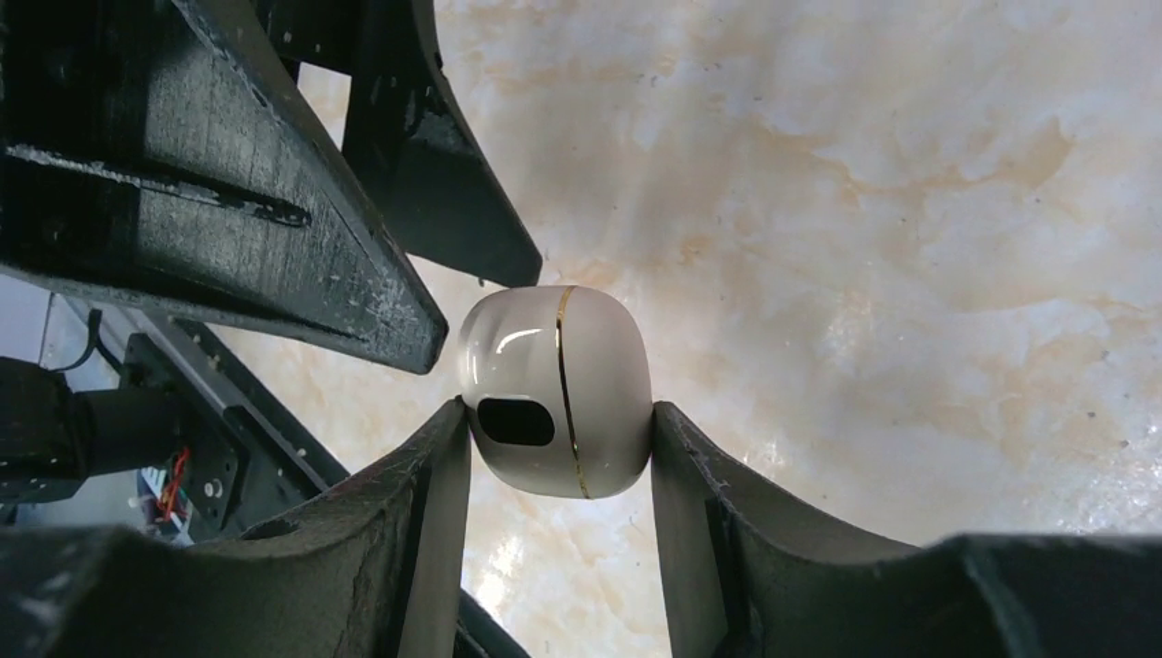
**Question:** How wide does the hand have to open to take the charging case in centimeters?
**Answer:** 4.2 cm

